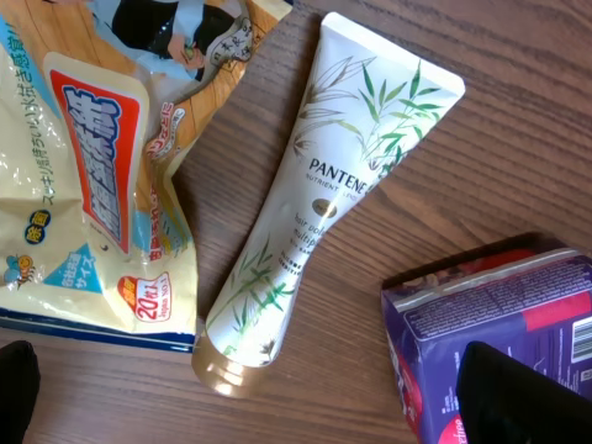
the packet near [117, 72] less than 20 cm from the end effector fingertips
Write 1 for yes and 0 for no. 1
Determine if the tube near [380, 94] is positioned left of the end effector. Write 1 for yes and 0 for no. 0
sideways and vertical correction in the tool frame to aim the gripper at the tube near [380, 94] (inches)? 2.6 right, then 1.7 up
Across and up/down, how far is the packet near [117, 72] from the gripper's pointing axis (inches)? 1.8 left, then 2.2 up
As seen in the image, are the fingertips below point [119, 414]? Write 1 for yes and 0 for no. 0
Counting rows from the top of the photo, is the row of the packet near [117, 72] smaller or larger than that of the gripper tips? smaller
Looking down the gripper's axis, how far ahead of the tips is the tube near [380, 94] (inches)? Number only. 5.0
